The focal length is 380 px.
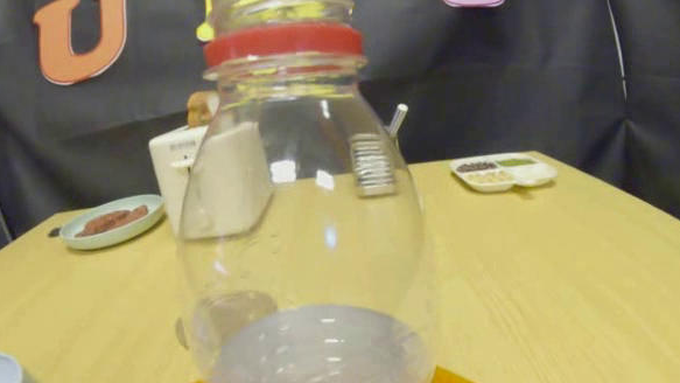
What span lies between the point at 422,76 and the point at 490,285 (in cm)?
60.5

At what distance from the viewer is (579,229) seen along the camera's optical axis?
35.3cm

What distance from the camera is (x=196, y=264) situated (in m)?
0.081

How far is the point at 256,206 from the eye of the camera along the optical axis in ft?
0.248

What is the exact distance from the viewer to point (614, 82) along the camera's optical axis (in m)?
0.757

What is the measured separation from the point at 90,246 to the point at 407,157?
651 mm

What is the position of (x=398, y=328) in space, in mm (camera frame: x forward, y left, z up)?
(81, -13, -35)

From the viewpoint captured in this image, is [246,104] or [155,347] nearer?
[246,104]

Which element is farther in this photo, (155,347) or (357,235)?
(155,347)

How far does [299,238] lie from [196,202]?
2.6cm

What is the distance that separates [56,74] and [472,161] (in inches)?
39.37

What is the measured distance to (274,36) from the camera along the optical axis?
7.5cm

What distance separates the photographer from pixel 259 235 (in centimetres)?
7.6

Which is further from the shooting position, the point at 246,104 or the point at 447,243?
the point at 447,243

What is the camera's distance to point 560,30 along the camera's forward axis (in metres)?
0.732

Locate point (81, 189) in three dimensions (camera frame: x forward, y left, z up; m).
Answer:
(0.821, 0.660, 0.019)

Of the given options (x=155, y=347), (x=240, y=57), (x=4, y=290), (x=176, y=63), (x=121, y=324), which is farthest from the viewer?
(x=176, y=63)

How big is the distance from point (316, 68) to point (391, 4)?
0.789 m

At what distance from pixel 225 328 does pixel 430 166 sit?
0.561 m

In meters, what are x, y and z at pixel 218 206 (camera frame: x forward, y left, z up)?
(0.078, 0.025, -0.003)

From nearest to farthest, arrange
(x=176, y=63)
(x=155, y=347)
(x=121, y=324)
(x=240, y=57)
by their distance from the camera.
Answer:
(x=240, y=57) < (x=155, y=347) < (x=121, y=324) < (x=176, y=63)

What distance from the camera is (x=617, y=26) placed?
2.310 ft

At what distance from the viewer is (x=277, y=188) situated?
0.248 feet
